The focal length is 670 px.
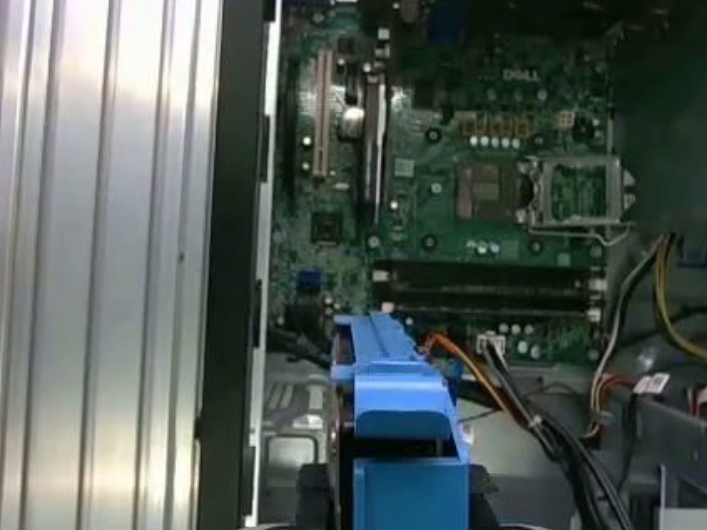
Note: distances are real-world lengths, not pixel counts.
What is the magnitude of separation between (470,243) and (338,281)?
0.314 ft

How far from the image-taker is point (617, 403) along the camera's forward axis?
1.446ft

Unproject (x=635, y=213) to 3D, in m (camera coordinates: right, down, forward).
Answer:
(0.187, -0.034, 0.439)

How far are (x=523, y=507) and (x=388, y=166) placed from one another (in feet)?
0.860

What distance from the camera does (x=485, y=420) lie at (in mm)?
482

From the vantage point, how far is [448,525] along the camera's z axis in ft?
0.395

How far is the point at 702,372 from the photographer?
0.462m

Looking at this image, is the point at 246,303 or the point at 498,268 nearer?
the point at 246,303

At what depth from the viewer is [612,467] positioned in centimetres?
40.9

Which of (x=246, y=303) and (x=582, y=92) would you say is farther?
(x=582, y=92)

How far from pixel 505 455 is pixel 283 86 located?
0.306 meters

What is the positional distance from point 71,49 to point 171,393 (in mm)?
259

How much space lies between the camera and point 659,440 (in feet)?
1.273

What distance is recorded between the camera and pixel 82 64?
0.471 m

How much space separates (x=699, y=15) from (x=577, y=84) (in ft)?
0.348

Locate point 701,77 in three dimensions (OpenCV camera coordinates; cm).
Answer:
(19.4, -10.5, 36.6)

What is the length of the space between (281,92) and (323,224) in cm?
9.6

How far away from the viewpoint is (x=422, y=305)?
0.449m

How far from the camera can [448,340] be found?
1.421 ft

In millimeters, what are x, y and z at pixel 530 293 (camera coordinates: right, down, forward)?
(121, 19, 455)
